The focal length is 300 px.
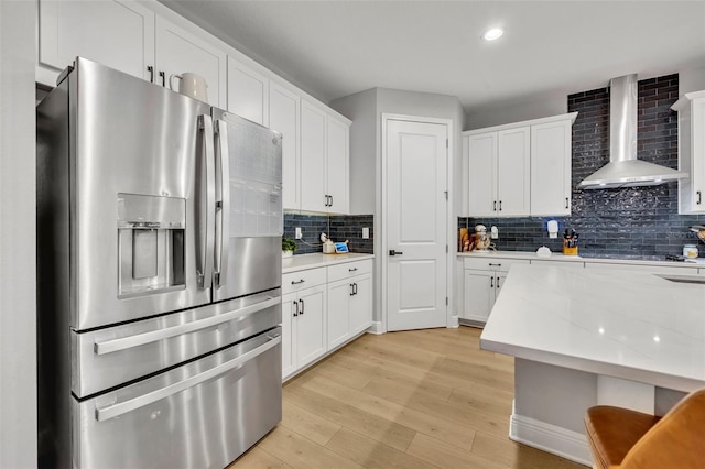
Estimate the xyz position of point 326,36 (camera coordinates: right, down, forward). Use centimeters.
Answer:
(-22, -165, 248)

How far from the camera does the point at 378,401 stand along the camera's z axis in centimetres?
206

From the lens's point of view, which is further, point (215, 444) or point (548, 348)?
point (215, 444)

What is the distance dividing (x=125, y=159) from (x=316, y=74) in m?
2.45

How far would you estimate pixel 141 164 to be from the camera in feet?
3.81

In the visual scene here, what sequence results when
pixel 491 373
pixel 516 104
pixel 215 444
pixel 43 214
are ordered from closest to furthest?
pixel 43 214
pixel 215 444
pixel 491 373
pixel 516 104

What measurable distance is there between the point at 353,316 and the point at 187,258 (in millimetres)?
1953

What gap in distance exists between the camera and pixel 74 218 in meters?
1.03

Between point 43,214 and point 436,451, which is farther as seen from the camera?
point 436,451

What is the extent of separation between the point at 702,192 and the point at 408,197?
106 inches

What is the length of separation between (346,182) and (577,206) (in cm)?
278

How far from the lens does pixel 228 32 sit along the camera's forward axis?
241 cm

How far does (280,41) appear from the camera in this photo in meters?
2.54

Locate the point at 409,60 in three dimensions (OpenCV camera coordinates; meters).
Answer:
(0.54, -1.66, 2.82)

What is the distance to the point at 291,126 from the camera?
2607 mm

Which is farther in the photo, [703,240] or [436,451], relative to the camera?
[703,240]

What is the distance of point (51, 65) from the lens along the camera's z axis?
1.29 metres

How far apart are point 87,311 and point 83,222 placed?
12.0 inches

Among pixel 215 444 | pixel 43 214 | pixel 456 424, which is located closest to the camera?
pixel 43 214

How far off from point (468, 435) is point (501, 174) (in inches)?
117

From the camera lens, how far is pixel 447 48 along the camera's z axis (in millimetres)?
2650

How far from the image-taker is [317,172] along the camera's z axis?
2.97 metres

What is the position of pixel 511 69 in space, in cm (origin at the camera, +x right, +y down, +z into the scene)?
(162, -168, 303)
